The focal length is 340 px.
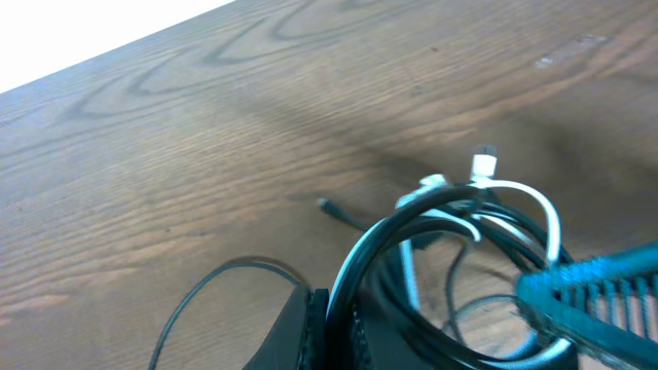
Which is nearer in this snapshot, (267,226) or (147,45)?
(267,226)

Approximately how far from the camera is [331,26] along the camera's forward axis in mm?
451

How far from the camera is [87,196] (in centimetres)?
38.7

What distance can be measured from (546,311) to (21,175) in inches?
22.14

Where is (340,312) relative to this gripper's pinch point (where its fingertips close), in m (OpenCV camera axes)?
(0.003, -0.002, -0.013)

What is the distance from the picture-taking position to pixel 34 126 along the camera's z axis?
0.452 metres

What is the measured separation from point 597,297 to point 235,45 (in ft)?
1.555

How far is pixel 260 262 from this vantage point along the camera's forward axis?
12.67 inches

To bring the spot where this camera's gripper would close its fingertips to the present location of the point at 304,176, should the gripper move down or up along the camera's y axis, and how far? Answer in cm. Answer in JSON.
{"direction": "up", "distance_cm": 4.4}

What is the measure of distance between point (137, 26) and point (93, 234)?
0.317 m

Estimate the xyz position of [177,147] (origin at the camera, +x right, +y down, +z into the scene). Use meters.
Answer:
(-0.186, -0.047, 0.399)

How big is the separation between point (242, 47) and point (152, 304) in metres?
0.340

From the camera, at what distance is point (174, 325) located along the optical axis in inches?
12.14

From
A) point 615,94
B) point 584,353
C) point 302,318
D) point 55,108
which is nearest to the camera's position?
point 302,318

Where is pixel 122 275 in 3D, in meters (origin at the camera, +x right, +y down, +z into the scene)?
(-0.214, 0.092, 0.337)

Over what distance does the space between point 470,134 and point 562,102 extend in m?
0.105

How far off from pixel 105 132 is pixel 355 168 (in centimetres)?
33.1

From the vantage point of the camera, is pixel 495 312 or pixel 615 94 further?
pixel 615 94

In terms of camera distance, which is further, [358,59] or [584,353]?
[358,59]

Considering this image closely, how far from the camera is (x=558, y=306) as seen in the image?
0.135 m

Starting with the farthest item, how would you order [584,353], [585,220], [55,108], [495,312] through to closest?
1. [55,108]
2. [585,220]
3. [495,312]
4. [584,353]

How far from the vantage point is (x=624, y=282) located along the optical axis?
0.132 metres

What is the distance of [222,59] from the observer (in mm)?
455

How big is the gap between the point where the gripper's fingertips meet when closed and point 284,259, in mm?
232

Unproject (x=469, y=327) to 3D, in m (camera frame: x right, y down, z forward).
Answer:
(0.112, 0.116, 0.272)

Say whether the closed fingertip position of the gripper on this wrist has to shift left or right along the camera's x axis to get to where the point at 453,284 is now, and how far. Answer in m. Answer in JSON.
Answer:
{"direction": "right", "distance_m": 0.106}

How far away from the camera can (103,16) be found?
0.462 metres
